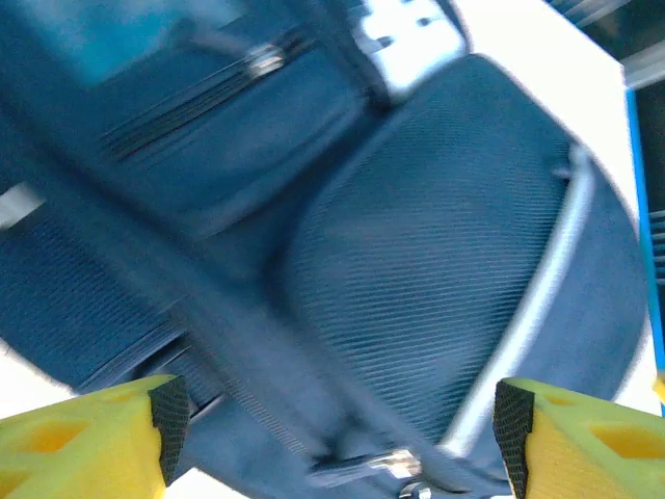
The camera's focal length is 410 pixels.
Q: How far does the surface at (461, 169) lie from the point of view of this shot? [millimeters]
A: 203
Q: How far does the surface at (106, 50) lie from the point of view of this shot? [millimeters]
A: 155
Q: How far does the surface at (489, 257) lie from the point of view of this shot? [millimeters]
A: 195
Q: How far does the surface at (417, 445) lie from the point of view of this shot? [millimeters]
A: 159
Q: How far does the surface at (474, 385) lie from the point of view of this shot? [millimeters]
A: 172
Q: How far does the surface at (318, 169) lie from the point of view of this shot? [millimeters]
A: 176
